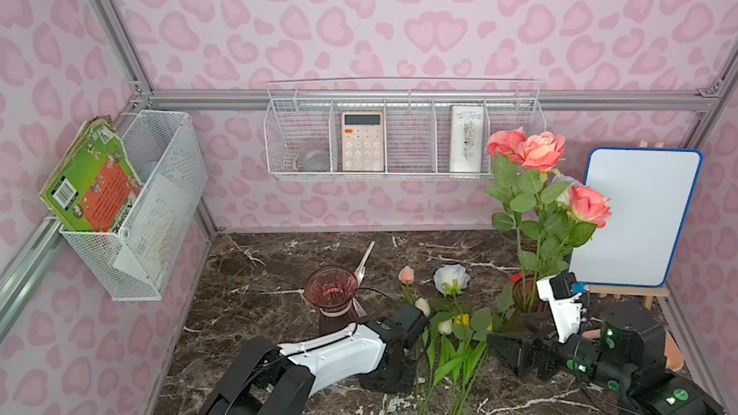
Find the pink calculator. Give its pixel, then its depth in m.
(362, 132), 0.955 m
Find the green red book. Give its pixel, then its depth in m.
(91, 184), 0.727 m
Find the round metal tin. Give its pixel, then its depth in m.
(313, 161), 0.950 m
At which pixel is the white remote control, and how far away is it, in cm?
(467, 130), 93.8 cm
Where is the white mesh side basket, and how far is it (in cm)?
(136, 261), 73.5 cm
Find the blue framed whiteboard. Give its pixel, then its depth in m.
(649, 192), 0.903 m
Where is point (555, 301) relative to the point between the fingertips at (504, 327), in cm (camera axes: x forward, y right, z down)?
-8.7, 5.2, -4.7
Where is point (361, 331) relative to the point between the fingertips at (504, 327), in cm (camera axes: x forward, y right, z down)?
-5.8, -22.2, -0.1
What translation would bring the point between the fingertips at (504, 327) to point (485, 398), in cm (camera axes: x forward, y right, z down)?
19.9, 0.6, 17.1
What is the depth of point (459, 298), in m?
1.061
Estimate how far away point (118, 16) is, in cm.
84.0
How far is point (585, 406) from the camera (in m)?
0.916
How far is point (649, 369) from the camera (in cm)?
55.6
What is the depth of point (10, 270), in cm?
64.0
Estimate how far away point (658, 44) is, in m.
0.909
